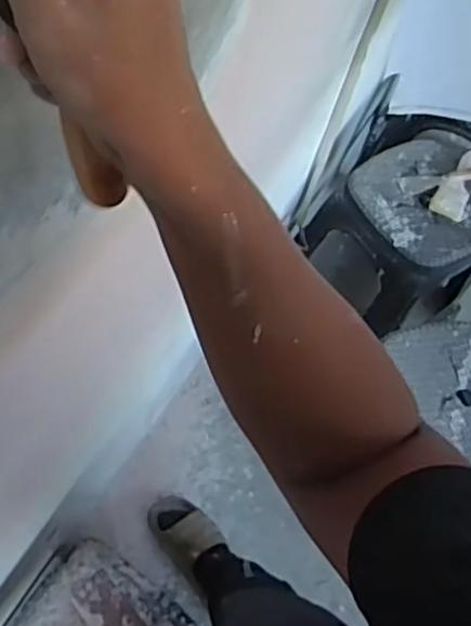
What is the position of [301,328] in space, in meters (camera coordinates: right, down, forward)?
(0.030, 0.005, 0.322)

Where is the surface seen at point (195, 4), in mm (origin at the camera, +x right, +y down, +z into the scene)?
(-26, -220, 435)

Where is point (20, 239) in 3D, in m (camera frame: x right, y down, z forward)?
(-0.146, -0.049, 0.425)

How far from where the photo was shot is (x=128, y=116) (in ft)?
0.758

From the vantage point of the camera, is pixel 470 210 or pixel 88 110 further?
pixel 470 210

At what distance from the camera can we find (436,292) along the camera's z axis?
6.244ft

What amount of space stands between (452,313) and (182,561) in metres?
0.897

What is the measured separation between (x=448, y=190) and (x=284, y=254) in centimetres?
128.7

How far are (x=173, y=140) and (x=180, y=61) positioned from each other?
1.26 inches

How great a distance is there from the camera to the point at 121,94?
22.5cm

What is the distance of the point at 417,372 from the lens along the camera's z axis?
132.3cm

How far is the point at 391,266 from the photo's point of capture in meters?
1.469

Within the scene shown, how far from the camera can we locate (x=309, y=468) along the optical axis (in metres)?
0.372

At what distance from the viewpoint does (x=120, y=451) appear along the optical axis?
1612 mm

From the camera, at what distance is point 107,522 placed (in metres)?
1.573

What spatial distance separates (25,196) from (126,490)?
1.320 meters

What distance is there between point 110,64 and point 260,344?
154 millimetres

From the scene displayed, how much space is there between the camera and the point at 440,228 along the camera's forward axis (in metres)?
1.422

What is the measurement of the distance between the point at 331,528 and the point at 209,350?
11.9cm
